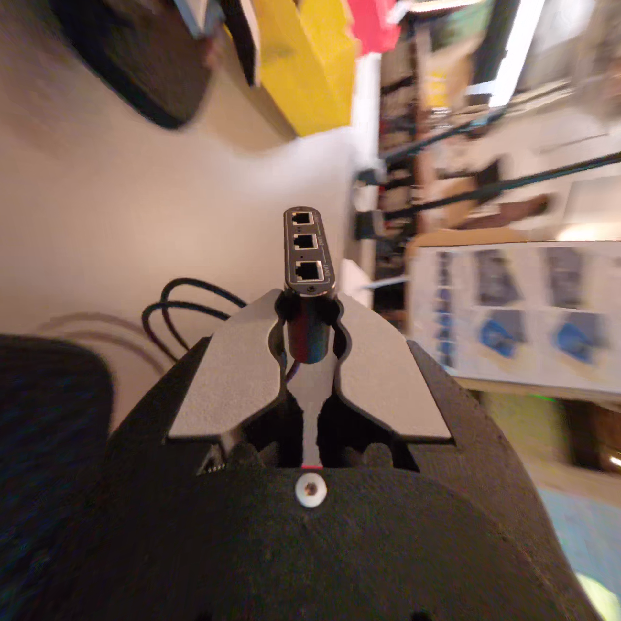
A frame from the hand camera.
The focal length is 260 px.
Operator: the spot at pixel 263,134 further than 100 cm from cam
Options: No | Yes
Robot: No
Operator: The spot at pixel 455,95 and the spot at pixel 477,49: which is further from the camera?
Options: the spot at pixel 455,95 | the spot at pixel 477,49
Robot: the spot at pixel 455,95
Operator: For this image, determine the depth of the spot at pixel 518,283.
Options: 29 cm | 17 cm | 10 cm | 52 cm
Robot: 52 cm
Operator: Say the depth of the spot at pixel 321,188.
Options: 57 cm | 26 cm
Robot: 57 cm
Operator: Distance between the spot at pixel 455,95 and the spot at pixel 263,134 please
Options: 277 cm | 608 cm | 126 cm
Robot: 277 cm
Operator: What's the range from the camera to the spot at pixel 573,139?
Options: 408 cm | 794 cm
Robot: 408 cm
